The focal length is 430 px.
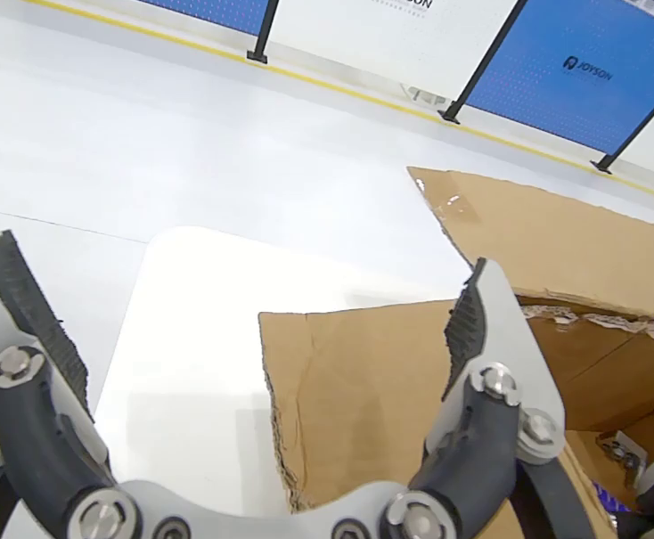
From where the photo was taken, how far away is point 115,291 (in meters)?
1.093

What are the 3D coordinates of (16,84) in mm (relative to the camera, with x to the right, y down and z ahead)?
(-1274, -766, 1523)

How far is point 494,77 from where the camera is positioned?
9.906 feet

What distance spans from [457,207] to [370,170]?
6.581 ft

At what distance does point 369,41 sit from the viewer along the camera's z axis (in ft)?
8.995

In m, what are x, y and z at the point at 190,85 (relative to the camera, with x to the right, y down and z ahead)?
(-0.712, -0.970, 2.118)

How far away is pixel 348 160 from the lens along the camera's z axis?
7.284 feet

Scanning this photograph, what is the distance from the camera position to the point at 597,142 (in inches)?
137.60

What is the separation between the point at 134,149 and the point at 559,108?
3033mm

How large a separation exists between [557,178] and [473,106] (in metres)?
0.794

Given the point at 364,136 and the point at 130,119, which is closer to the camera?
the point at 130,119

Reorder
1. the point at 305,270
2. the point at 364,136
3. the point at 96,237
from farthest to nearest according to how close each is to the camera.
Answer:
the point at 364,136 > the point at 96,237 > the point at 305,270

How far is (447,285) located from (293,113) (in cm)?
127.8

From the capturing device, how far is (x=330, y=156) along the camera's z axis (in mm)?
2183

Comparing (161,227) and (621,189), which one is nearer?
(161,227)

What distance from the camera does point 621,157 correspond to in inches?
143.81

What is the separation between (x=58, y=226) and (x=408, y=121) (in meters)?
2.452

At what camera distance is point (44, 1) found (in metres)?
2.176

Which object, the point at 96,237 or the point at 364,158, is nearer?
the point at 96,237

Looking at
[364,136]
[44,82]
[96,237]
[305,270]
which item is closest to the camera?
[305,270]

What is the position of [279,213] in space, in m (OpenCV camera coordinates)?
(-0.185, -0.219, 1.659)

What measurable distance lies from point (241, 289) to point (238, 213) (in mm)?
1210

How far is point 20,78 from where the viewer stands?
5.108 ft
